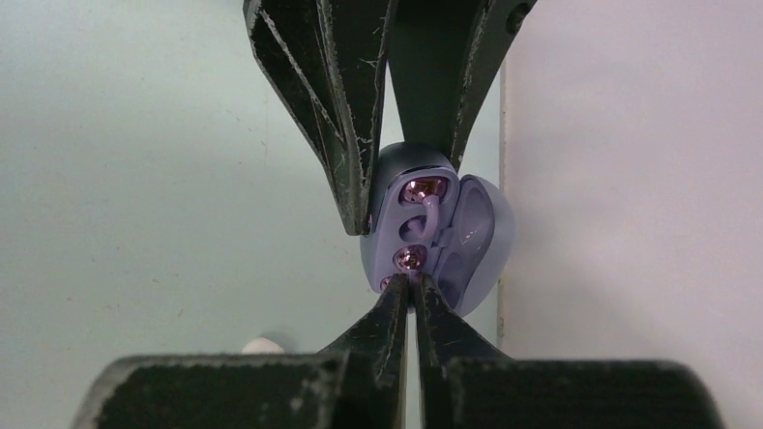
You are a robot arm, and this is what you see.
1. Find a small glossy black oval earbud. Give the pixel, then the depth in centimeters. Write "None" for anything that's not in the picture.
None
